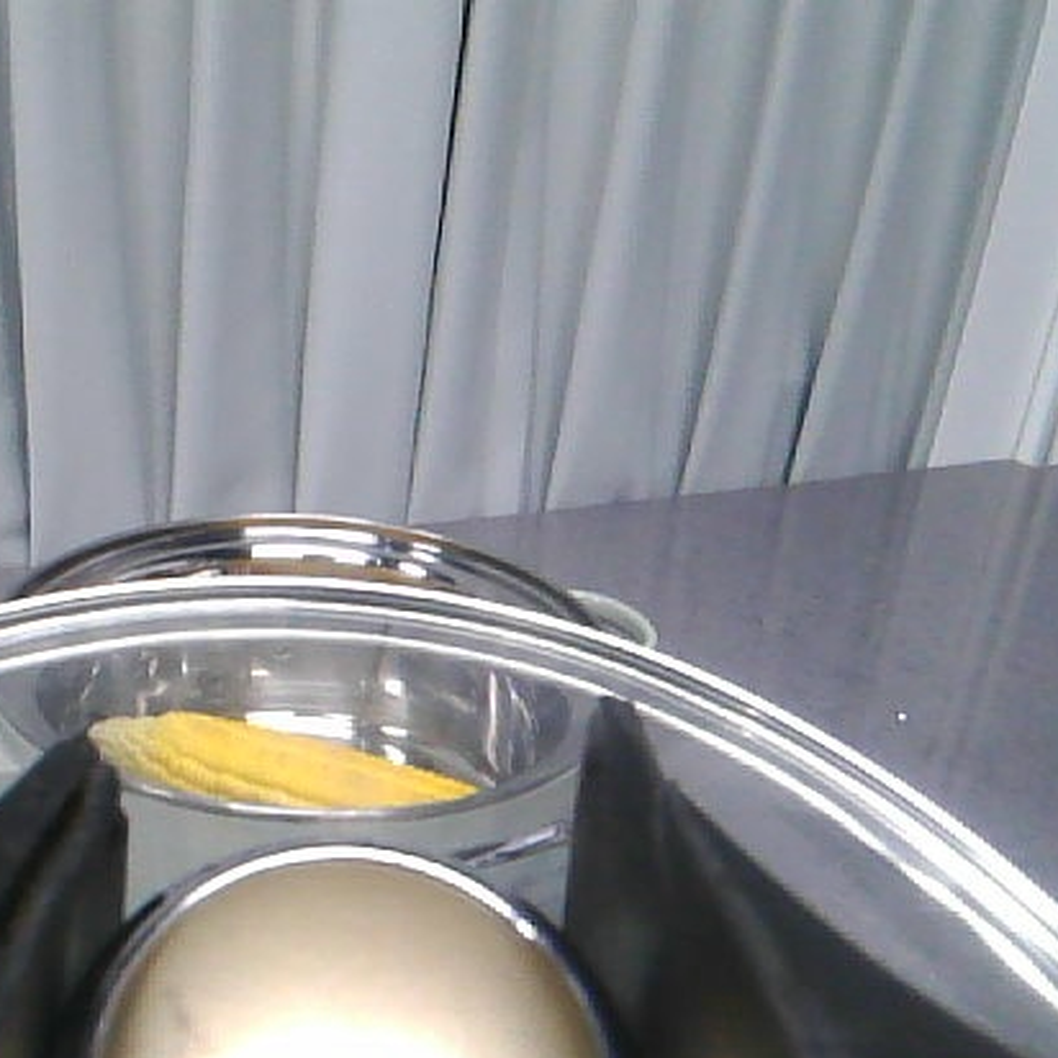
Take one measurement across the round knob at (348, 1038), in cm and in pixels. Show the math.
Real size ≈ 3.9 cm
Opposite edges: (91, 1038), (609, 1038)
Size in pixels = 609 − 91 = 518 px
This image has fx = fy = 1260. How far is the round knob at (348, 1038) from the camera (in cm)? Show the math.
Depth = focal length × real size / size in pixels = 1260 × 3.9 / 518 = 9.5 cm
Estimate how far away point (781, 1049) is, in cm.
7.9
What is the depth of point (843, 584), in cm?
91.4
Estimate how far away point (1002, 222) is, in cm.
109.7
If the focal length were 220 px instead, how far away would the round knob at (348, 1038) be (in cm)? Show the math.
Depth = focal length × real size / size in pixels = 220 × 3.9 / 518 = 1.7 cm
